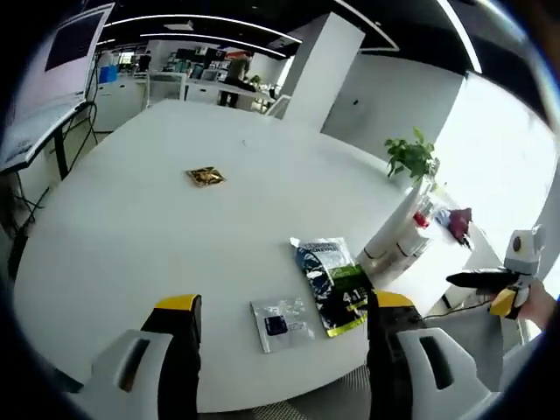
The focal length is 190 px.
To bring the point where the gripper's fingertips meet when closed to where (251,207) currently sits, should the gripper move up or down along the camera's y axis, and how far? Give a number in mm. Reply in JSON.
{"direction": "up", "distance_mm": 53}

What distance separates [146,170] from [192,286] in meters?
0.264

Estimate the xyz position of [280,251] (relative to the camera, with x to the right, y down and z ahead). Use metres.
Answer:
(-0.004, 0.062, 0.266)

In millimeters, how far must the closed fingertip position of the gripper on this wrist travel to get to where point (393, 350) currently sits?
91

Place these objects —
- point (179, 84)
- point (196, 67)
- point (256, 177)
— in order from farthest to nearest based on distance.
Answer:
point (196, 67) > point (179, 84) > point (256, 177)

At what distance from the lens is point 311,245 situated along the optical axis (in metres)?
0.296

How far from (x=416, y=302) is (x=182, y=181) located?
515 millimetres

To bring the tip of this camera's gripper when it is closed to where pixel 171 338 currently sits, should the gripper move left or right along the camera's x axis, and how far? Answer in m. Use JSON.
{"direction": "left", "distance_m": 0.045}

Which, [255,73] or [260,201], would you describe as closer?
[260,201]

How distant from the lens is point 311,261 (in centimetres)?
26.6

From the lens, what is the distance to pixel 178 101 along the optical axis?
0.803 m

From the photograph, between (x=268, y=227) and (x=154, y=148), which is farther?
(x=154, y=148)

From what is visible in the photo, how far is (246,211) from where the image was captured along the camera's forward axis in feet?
1.012

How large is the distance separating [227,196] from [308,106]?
2.841 meters

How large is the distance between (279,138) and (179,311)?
73.2cm

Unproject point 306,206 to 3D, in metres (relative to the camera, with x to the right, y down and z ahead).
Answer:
(0.049, -0.005, 0.386)

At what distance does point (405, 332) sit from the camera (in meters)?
0.051

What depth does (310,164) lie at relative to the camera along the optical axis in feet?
1.983

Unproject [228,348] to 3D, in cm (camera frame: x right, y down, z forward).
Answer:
(-5.4, 13.7, 13.8)

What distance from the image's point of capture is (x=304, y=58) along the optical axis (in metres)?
2.121

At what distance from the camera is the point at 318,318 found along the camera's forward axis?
197mm

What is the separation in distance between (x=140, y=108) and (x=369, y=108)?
3369 millimetres

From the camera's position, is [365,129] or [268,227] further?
[365,129]

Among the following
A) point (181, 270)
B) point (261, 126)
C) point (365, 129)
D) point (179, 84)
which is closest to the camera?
point (181, 270)

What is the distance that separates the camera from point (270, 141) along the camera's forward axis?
0.652 m

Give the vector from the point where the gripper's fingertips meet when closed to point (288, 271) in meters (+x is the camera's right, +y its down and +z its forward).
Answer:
(0.009, 0.035, 0.118)

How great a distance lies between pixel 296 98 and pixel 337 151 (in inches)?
81.26
